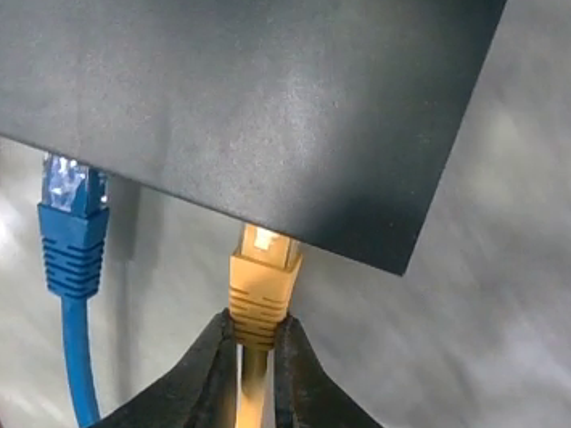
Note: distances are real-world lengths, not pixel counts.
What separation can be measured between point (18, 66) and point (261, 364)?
0.253 feet

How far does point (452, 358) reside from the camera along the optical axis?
140mm

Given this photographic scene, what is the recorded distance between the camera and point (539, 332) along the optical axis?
133 millimetres

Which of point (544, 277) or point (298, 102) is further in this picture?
point (544, 277)

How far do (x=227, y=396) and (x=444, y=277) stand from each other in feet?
0.20

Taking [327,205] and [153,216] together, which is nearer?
[327,205]

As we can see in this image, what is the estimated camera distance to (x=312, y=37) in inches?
3.97

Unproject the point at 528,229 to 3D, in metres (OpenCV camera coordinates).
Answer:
(0.048, 0.003, 0.126)

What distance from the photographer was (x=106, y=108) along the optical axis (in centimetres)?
11.1

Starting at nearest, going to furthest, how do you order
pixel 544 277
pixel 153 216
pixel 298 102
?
pixel 298 102, pixel 544 277, pixel 153 216

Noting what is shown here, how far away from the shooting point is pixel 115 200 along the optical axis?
153mm

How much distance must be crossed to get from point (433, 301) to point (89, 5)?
8.9 cm

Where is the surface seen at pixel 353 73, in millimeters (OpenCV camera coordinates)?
(11, -22, 101)

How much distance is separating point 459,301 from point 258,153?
2.26 inches

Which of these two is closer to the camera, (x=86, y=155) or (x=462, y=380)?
(x=86, y=155)

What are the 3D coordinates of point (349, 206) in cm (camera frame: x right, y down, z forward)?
(1.1, -0.1, 10.8)

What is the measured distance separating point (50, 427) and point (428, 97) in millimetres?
154

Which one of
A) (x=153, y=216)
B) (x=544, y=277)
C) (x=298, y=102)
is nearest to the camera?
(x=298, y=102)

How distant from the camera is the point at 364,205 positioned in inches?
4.24

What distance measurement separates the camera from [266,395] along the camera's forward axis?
94mm

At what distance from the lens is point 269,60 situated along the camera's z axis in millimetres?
103

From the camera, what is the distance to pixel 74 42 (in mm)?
108
